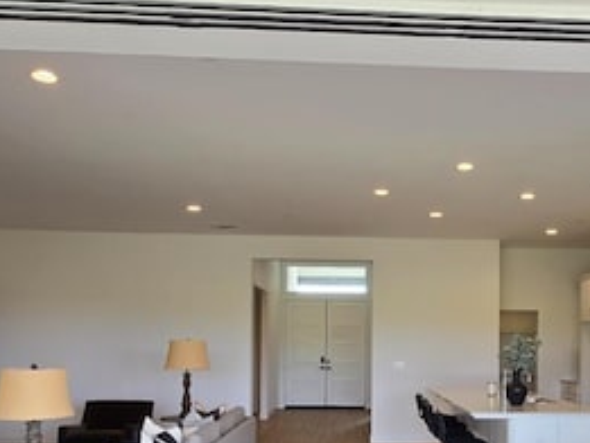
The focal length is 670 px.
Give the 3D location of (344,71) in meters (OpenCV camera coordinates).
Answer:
(0.28, -0.75, 3.66)

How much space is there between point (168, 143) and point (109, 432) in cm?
357

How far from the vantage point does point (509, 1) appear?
191 cm

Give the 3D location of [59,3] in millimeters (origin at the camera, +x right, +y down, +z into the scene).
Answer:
(-605, -555, 2035)

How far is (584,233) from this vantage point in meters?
8.54

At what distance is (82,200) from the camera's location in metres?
7.51

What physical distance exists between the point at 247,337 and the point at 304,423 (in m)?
2.45

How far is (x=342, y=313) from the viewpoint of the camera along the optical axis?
516 inches

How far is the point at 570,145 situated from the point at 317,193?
2.60 metres

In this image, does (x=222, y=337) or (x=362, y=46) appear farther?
(x=222, y=337)

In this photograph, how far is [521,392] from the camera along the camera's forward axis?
5.01 m

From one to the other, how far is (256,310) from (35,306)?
10.3 ft

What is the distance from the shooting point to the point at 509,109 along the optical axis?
13.4 feet

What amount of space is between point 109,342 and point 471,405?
18.9 ft

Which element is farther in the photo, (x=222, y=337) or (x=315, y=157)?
(x=222, y=337)

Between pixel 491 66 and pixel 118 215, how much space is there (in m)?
6.72

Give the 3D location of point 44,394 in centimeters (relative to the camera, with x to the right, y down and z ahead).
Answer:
(-148, 106, 413)

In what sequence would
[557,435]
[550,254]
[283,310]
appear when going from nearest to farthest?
[557,435], [550,254], [283,310]

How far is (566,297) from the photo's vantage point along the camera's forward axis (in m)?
9.90

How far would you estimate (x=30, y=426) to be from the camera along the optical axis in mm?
4340

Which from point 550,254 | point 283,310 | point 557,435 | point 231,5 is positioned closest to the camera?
point 231,5

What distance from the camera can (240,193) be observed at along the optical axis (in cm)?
684

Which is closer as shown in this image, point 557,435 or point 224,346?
point 557,435
